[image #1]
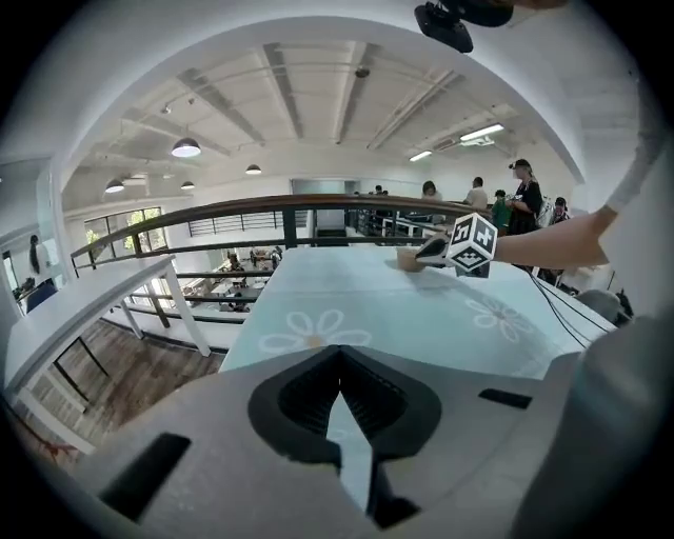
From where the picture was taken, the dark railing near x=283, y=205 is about 0.73 meters away.
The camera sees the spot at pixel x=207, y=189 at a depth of 5.27 meters.
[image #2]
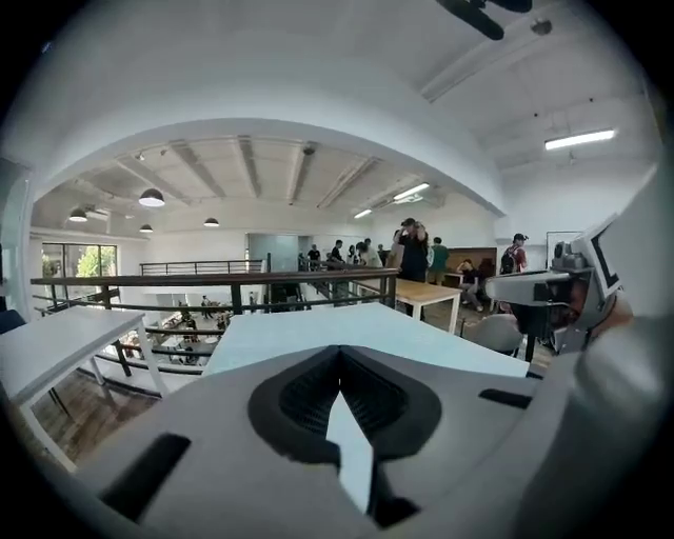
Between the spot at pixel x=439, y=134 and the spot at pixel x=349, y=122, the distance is 1.45 meters.
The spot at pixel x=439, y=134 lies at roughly 1.54 meters from the camera.
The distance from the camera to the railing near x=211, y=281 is 0.90 meters.
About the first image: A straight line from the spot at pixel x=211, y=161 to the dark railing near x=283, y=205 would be 7.65 meters long.
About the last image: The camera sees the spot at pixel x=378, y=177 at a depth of 4.29 meters.
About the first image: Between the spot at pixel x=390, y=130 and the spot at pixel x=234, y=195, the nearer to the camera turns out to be the spot at pixel x=390, y=130.
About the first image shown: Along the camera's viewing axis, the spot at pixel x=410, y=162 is 5.56 meters out.
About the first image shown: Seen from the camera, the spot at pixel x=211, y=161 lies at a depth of 4.81 meters.
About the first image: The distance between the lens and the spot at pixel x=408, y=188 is 6.02 meters.
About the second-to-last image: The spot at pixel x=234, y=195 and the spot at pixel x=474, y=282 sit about 7.72 meters from each other.
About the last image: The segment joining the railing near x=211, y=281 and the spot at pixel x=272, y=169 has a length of 4.73 meters.
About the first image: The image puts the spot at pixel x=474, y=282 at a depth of 0.39 meters.
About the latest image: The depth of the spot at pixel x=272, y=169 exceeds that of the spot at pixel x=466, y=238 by 0.58 meters.
